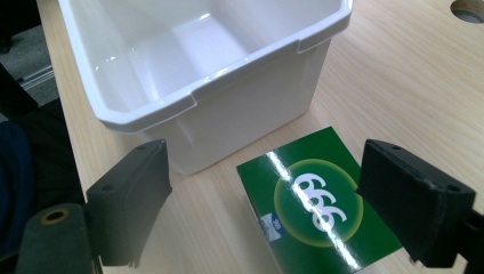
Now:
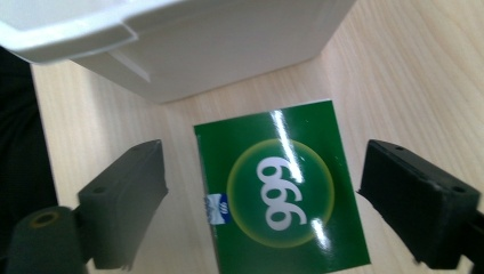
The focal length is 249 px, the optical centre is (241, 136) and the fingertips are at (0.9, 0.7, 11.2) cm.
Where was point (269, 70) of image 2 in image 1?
[274, 128]
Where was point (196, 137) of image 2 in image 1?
[239, 176]
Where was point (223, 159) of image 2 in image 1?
[266, 185]
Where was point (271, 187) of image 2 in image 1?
[310, 196]
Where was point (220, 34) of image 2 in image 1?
[244, 98]
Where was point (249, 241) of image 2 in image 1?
[304, 246]
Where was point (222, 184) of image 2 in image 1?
[270, 205]
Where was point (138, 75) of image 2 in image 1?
[187, 139]
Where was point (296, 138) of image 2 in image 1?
[316, 157]
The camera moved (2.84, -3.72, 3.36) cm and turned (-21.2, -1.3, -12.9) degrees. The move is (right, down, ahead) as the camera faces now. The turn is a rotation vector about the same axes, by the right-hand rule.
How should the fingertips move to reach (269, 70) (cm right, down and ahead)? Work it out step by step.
Same point in image 1: (274, 128)
Lens distortion: small
Without the rotation = (274, 128) rotated by (21.2, 1.3, 12.9) degrees = (295, 40)
Shift in y = 40 - 70 = -30 px
Pixels from centre = 40 - 136 = -96 px
Depth = (focal length * move down - pixels from centre * move ahead) / shift = (249 * (-3.72) - (-96) * 3.36) / (-30) = (-926.28 - (-322.56)) / (-30) = -603.72 / (-30) = 20.1 cm
Right of the camera = (x - centre x) * depth / focal length = (269 - 241) * 20.1 / 249 = 2.3 cm
Down from the camera = (y - centre y) * depth / focal length = (70 - 136) * 20.1 / 249 = -5.3 cm
From the fingertips = (right, down, depth) - fingertips = (2.3, -5.3, 20.1) - (0.9, 0.7, 11.2) = (1.4, -6.0, 8.9) cm
If I closed now, would that point be between the fingertips? no
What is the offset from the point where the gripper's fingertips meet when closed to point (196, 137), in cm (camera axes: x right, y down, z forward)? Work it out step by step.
Same point in image 1: (239, 176)
Lens distortion: small
Without the rotation = (239, 176) rotated by (21.2, 1.3, 12.9) degrees = (246, 83)
Shift in y = 83 - 137 = -54 px
Pixels from centre = 83 - 136 = -53 px
Depth = (focal length * move down - pixels from centre * move ahead) / shift = (249 * (-3.72) - (-53) * 3.36) / (-54) = (-926.28 - (-178.08)) / (-54) = -748.2 / (-54) = 13.9 cm
Right of the camera = (x - centre x) * depth / focal length = (196 - 241) * 13.9 / 249 = -2.5 cm
Down from the camera = (y - centre y) * depth / focal length = (137 - 136) * 13.9 / 249 = 0.1 cm
From the fingertips = (right, down, depth) - fingertips = (-2.5, 0.1, 13.9) - (0.9, 0.7, 11.2) = (-3.4, -0.6, 2.7) cm
If I closed now, would that point be between the fingertips? no
